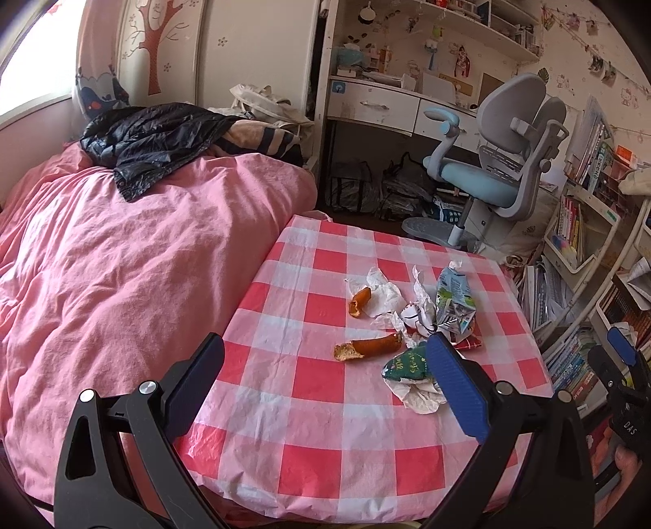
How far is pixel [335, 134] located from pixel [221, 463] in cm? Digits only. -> 171.4
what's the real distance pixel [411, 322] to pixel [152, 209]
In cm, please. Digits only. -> 47.7
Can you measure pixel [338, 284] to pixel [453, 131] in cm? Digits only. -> 63.0
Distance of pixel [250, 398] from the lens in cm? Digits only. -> 22.5
